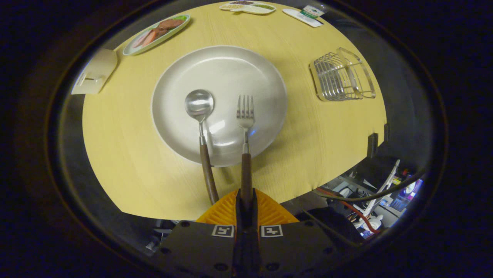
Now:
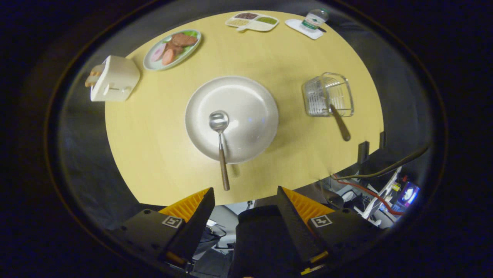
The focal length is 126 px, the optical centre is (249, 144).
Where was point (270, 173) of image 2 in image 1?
[274, 177]
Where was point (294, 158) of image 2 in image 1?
[305, 155]
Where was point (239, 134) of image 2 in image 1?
[230, 123]
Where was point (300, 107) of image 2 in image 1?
[308, 91]
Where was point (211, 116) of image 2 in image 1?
[189, 96]
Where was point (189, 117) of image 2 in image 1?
[160, 100]
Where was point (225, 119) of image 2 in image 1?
[209, 100]
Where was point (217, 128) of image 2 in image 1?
[197, 113]
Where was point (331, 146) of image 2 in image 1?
[345, 138]
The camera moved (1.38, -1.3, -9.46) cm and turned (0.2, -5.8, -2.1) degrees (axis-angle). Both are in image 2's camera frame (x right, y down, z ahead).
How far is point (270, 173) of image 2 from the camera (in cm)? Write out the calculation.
Match in image 1: (274, 177)
Lens distortion: too large to triangulate
Depth ≈ 31.5 cm
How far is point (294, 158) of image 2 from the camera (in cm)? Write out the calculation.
Match in image 1: (305, 155)
Lens distortion: small
Without the rotation = (305, 155) rotated by (-0.2, 5.8, 2.1) degrees = (321, 158)
Disparity in x = 321 − 294 = 27 px
Pixels from centre = 321 − 249 = 72 px
Depth = (focal length × move right − pixels from centre × move ahead) ÷ disparity = (126 × 1.38 − 72 × (-9.46)) ÷ 27 = (173.88 − (-681.12)) ÷ 27 = 855 ÷ 27 = 31.7 cm
